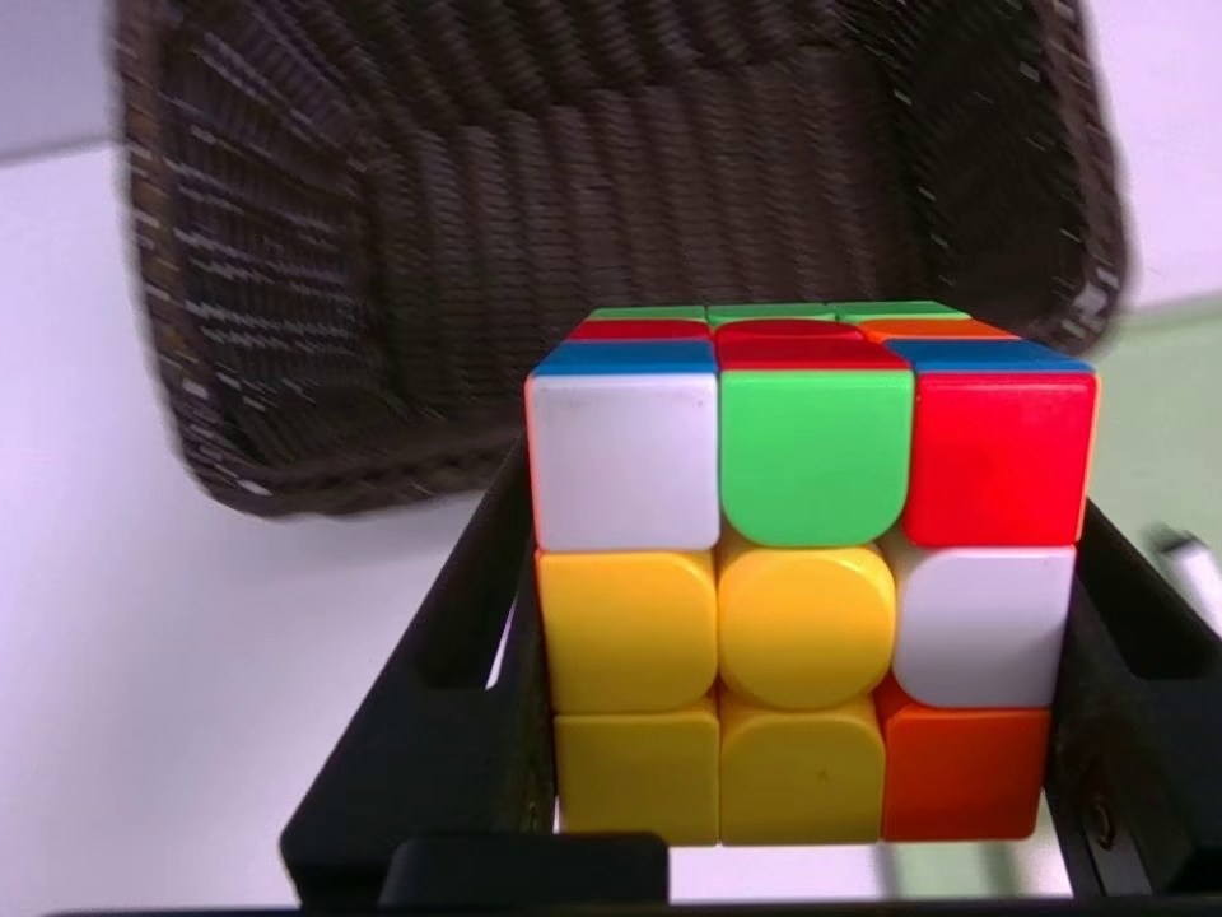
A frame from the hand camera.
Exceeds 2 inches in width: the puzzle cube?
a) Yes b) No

b)

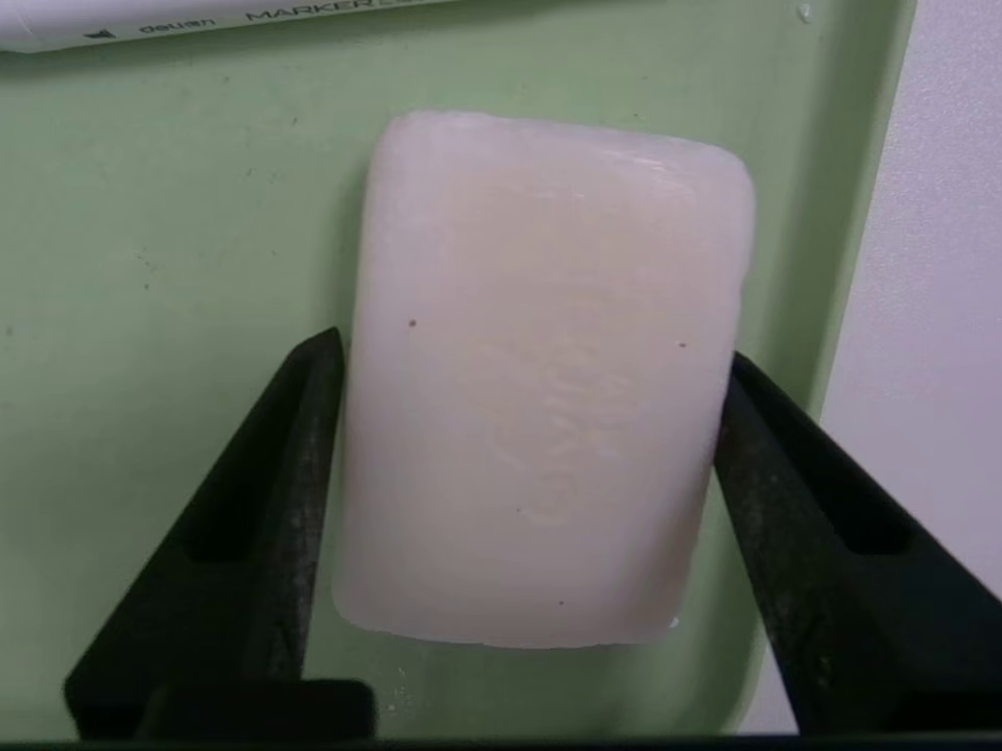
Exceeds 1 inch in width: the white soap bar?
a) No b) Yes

b)

